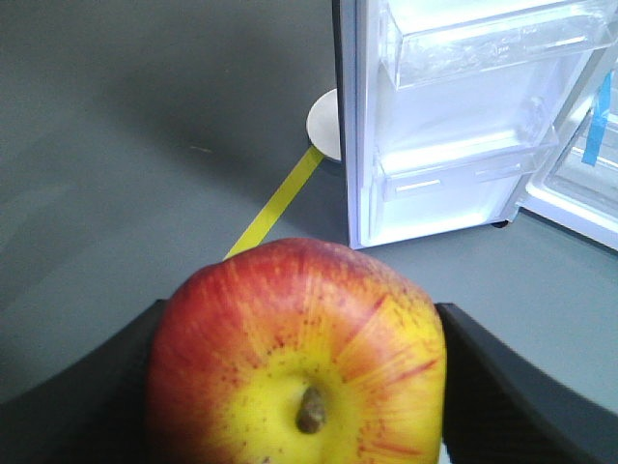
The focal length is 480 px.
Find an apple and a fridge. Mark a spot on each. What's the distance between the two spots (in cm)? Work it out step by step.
Apple: pixel (296, 353), depth ≈ 9.4 cm
Fridge: pixel (477, 106), depth ≈ 74.7 cm
Difference in the image plane ≈ 33.0 cm
Depth difference = 74.7 - 9.4 = 65.3 cm
Distance = sqrt(difference in the image plane^2 + depth difference^2) = sqrt(33.0^2 + 65.3^2) = 73.2 cm
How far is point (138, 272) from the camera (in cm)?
124.0
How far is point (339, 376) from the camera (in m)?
0.095
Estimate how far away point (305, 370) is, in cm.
9.5
